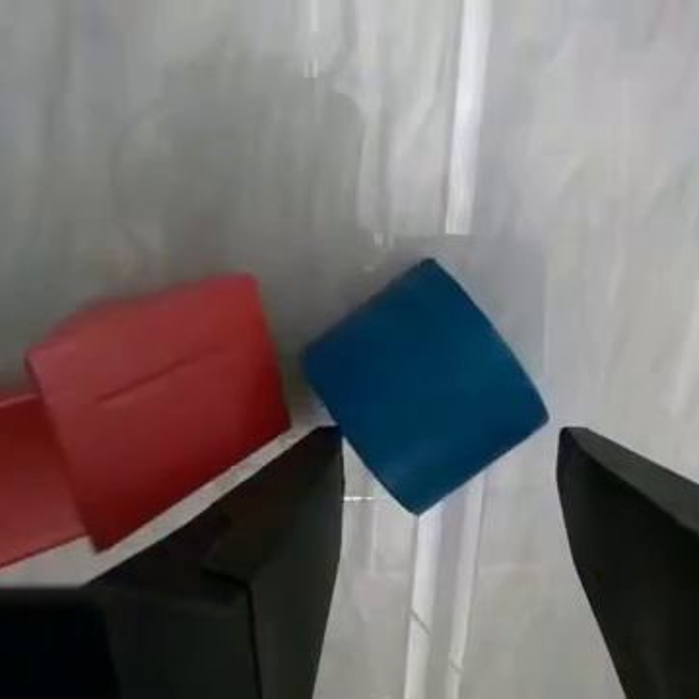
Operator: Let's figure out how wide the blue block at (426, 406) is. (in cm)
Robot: 3 cm
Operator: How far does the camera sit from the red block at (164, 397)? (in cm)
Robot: 10 cm
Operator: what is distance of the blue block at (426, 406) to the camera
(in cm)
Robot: 10 cm
